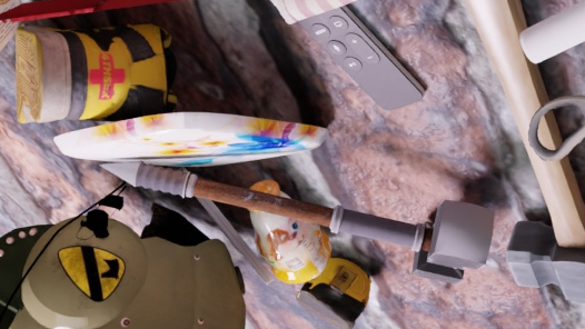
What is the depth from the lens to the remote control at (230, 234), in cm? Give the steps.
Opposite edges: (199, 197), (271, 280)
True size across the view ≈ 10.6 cm
Apparent size = √((271 − 199)² + (280 − 197)²) = 110 px
Focal length ≈ 1020 px
Depth = focal length × true size / apparent size = 1020 × 10.6 / 110 = 98.3 cm
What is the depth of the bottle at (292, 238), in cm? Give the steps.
Opposite edges: (250, 188), (327, 263)
True size across the view ≈ 10.1 cm
Apparent size = √((327 − 250)² + (263 − 188)²) = 107 px
Depth = focal length × true size / apparent size = 1020 × 10.1 / 107 = 96.3 cm
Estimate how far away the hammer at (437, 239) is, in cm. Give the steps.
Opposite edges: (103, 168), (493, 215)
True size across the view ≈ 32.6 cm
Apparent size = √((493 − 103)² + (215 − 168)²) = 393 px
Depth = focal length × true size / apparent size = 1020 × 32.6 / 393 = 84.6 cm
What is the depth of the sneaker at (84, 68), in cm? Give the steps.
Opposite edges: (15, 75), (175, 71)
True size across the view ≈ 13.7 cm
Apparent size = √((175 − 15)² + (75 − 71)²) = 160 px
Depth = focal length × true size / apparent size = 1020 × 13.7 / 160 = 87.3 cm
